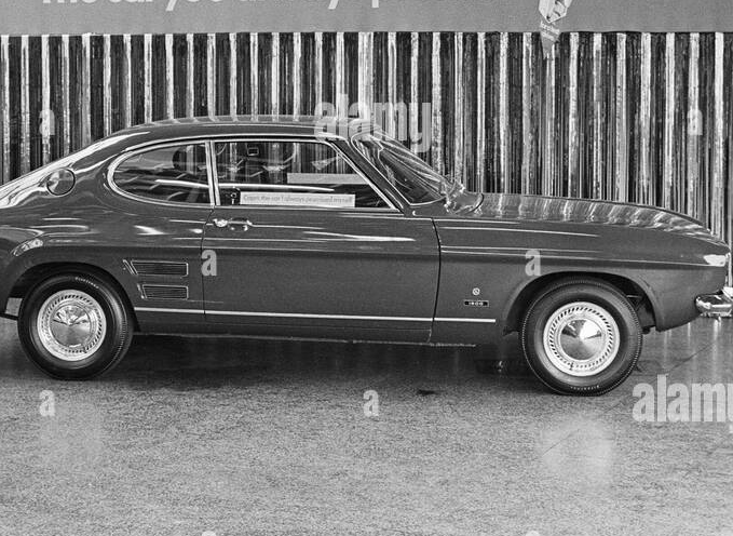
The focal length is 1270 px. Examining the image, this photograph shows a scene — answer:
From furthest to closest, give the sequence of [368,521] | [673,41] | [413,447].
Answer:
[673,41] > [413,447] > [368,521]

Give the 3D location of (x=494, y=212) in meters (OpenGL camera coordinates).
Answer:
(0.68, 0.30, -6.78)

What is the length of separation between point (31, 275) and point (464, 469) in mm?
2818

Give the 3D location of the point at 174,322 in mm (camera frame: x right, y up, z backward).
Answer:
(-1021, -287, -6814)

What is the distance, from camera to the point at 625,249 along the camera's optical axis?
648 centimetres

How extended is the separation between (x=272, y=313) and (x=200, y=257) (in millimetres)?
482

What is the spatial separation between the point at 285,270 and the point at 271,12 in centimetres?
333

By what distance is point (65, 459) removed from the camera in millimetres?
5479

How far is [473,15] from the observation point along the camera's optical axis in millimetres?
9067

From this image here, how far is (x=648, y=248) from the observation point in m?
6.49

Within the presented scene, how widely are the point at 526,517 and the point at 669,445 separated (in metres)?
1.28

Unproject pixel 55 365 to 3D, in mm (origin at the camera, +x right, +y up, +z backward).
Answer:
(-1680, -525, -6952)

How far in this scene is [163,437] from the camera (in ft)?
19.3

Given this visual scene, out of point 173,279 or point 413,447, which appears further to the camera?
point 173,279

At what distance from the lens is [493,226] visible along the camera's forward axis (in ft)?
21.6

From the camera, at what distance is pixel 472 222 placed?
6611 mm

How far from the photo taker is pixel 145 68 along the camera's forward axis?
9.69m

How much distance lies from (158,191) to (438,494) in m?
2.65

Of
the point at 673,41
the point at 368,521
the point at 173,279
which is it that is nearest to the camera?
the point at 368,521

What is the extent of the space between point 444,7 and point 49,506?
17.6 ft

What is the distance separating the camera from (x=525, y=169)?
363 inches

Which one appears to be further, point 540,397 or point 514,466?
point 540,397

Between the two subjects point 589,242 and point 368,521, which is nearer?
point 368,521
